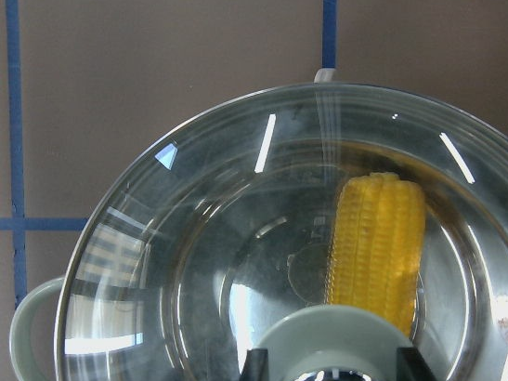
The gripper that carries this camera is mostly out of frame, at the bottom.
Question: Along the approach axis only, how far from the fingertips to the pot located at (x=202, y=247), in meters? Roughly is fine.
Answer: Approximately 0.09 meters

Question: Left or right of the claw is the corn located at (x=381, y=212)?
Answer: Right

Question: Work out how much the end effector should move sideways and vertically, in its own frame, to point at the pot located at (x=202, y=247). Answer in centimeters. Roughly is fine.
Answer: 7 centimeters left / 3 centimeters up

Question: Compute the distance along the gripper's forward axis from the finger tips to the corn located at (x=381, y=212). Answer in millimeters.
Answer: Approximately 70 millimeters

